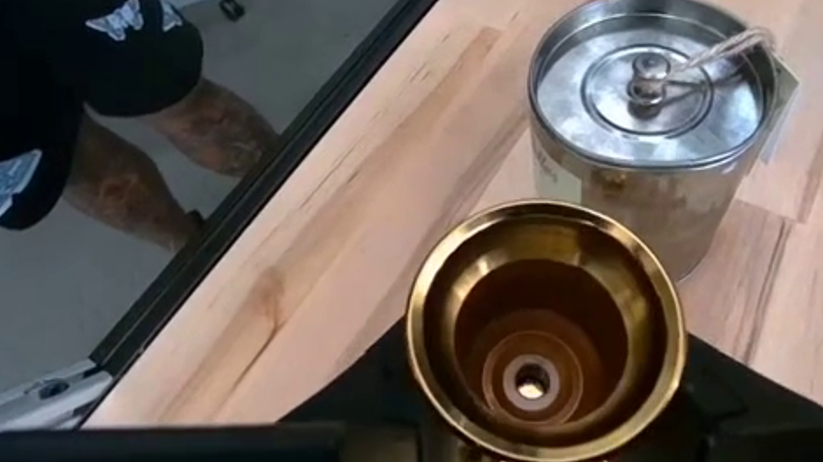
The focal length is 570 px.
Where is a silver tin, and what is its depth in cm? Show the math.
Pixel: (650, 163)
Endpoints: (536, 53), (747, 171)
Size in the image = √((747 − 536)² + (171 − 53)²) = 242 px
Real size ≈ 7.6 cm
Distance from the camera = focal length × real size / size in the image = 570 × 7.6 / 242 = 17.9 cm
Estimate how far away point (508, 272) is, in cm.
8.7
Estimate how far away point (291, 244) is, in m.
0.27
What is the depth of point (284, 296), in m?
0.26
